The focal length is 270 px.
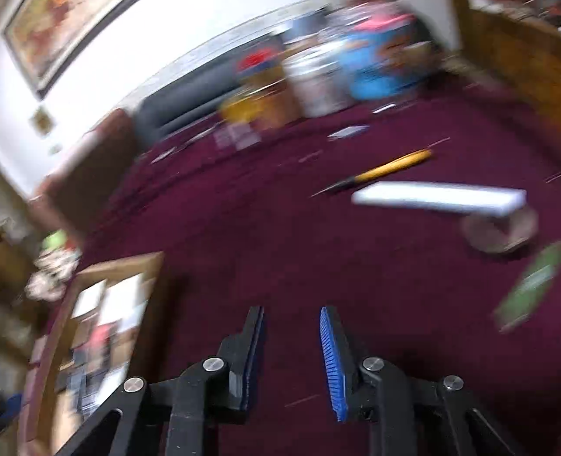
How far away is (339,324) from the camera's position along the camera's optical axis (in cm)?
9.7

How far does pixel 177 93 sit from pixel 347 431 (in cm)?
167.0

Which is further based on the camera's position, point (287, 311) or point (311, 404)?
point (287, 311)

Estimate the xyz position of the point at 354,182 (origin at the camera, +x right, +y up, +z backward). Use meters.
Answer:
(0.075, 0.047, -0.265)

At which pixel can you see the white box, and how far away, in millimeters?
(436, 196), 210 millimeters

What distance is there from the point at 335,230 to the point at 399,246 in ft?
0.201

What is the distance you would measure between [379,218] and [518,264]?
13.0 cm

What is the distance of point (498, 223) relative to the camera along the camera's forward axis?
0.552 feet

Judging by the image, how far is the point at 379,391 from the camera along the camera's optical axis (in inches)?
2.40

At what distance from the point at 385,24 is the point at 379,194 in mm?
238

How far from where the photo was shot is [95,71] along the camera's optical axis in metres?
1.340

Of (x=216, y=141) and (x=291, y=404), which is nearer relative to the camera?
(x=291, y=404)

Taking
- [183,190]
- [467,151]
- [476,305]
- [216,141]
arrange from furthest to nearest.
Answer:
[216,141] → [183,190] → [467,151] → [476,305]

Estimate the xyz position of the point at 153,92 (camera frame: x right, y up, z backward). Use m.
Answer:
(-0.873, 0.936, -1.522)

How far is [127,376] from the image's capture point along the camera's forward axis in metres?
0.190

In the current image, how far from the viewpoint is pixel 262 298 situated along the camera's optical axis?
0.727 ft

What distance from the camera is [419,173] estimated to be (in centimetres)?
24.4

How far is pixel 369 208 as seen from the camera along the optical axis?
0.241 m
